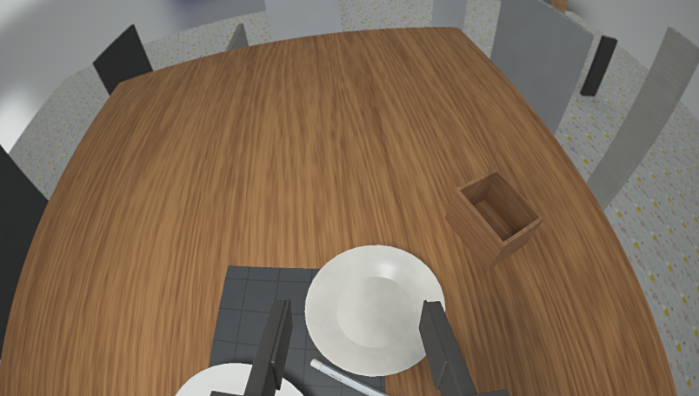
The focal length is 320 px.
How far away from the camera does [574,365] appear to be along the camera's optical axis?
28.7 centimetres

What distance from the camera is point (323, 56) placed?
0.762 meters

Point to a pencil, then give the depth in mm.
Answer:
(358, 385), 301 mm

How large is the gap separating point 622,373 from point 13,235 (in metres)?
1.717

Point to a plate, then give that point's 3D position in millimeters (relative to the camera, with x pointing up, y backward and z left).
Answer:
(370,309), at (-132, -360, -25)

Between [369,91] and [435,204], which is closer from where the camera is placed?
[435,204]

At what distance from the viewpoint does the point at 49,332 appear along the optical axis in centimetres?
33.2

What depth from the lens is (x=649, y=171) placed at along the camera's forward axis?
1666 millimetres

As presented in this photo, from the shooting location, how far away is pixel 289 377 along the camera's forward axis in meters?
0.316

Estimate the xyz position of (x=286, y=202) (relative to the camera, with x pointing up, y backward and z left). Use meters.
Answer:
(-0.007, -0.474, 0.095)

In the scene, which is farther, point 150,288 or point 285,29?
point 285,29

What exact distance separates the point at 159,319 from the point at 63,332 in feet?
0.712

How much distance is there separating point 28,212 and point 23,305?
0.819 m

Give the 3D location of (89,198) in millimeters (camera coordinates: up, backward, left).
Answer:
(-1, -511, 549)

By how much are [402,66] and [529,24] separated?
1516 mm

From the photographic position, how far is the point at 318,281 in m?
0.370

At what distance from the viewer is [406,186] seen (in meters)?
0.479

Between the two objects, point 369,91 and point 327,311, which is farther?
point 369,91

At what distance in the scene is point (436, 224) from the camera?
433 mm
